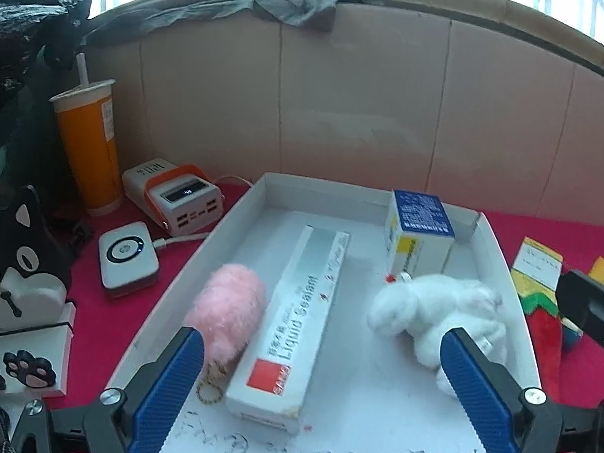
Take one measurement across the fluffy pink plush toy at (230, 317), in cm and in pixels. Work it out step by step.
Physical span ≈ 4.0 cm
Edges: (197, 296), (253, 333)
Span in the image = √((253 − 197)² + (333 − 296)²) = 67 px
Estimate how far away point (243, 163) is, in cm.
40.1
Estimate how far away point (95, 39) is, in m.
0.28
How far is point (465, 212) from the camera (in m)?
0.32
